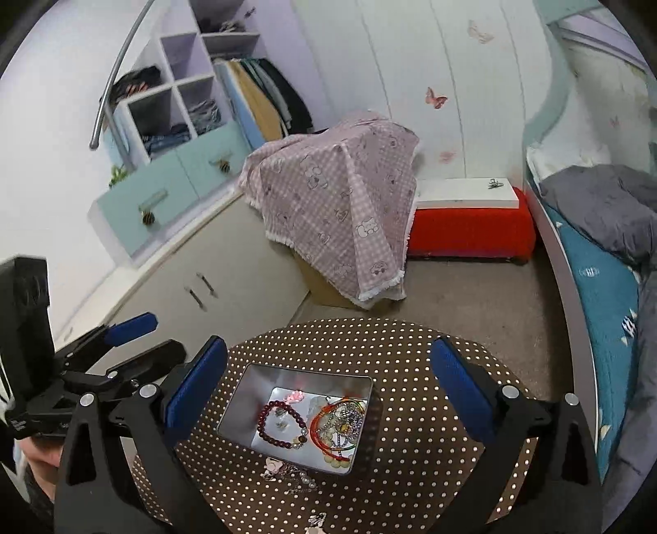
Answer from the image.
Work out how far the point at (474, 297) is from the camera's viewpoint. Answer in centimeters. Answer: 109.4 centimeters
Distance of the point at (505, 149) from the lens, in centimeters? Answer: 103.8 centimeters
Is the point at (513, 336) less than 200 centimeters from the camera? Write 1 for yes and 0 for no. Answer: 1
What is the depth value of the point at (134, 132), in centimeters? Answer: 60.4 centimeters
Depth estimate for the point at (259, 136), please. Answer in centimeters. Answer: 103.2 centimeters
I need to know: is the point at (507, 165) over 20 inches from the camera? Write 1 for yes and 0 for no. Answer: 1
